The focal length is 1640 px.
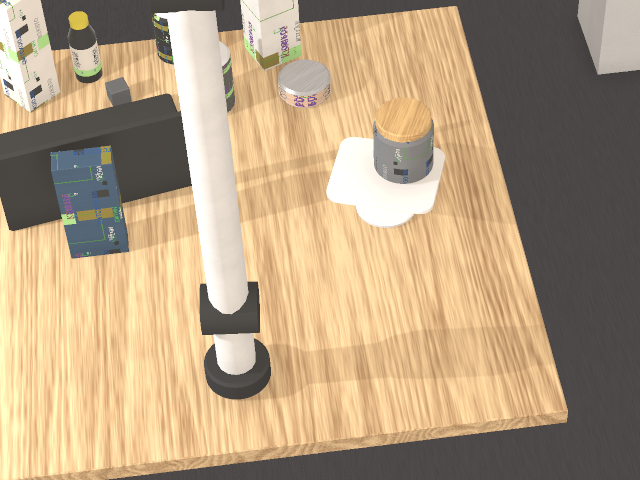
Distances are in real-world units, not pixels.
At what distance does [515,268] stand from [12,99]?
875mm

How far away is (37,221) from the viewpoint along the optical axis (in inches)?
97.26

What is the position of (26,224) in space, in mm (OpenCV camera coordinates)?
(-442, -23, 2468)

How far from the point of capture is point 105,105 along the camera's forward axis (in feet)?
8.694

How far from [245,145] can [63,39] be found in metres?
1.440

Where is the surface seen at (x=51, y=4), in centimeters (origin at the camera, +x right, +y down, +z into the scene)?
(-65.2, -57.2, 397.7)

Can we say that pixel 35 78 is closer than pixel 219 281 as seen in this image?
No

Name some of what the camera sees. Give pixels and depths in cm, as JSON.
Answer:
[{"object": "can", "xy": [304, 83], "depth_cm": 261.5}, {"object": "bottle", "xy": [84, 48], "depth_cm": 263.1}]

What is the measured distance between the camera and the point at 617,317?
3266mm

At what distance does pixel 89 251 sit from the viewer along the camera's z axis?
2.425 metres

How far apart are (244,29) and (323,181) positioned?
336 millimetres

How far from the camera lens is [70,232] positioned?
2389 millimetres

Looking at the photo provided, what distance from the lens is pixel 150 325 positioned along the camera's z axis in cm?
234.2

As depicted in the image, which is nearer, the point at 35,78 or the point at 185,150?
the point at 185,150

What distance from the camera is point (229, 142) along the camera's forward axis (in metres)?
1.916

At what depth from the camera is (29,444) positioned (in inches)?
87.13

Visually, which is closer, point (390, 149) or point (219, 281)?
point (219, 281)

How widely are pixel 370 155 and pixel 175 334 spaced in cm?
40.2
